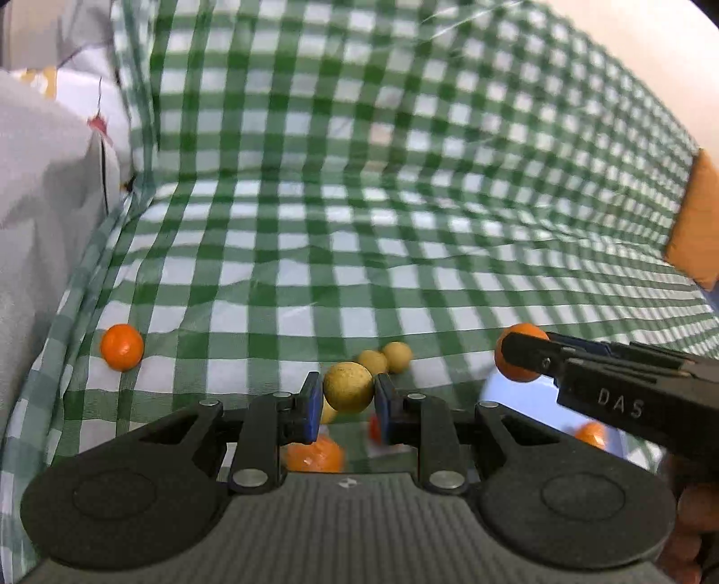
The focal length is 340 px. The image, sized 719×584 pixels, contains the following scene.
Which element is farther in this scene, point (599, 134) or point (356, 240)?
point (599, 134)

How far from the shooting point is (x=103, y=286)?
27.1 centimetres

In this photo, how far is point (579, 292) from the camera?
0.45 metres

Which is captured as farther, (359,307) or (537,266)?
(537,266)

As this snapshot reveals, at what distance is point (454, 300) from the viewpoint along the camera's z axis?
36.9 centimetres

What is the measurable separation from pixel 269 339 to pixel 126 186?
29.6 centimetres

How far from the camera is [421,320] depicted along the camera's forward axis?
0.34 m

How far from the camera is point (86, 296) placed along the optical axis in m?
0.25

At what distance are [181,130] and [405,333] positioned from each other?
0.39 metres

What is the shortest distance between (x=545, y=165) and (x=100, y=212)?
2.343 feet

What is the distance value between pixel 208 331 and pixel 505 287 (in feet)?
1.17

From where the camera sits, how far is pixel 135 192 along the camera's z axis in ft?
1.17

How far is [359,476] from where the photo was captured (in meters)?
0.06

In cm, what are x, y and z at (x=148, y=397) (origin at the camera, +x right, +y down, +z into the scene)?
(-15.7, 7.6, 21.7)

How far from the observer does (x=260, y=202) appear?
418 millimetres

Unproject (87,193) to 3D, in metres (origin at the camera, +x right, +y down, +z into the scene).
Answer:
(-0.285, -0.115, 0.265)

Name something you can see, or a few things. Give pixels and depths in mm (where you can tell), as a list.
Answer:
- yellow-brown round fruit (348, 387): 133 mm
- red fruit (375, 427)
- orange-brown block (694, 225)
- loose orange (122, 347): 216 mm
- green-and-white checked cloth (405, 202): 479 mm

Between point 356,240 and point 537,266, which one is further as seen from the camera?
point 537,266
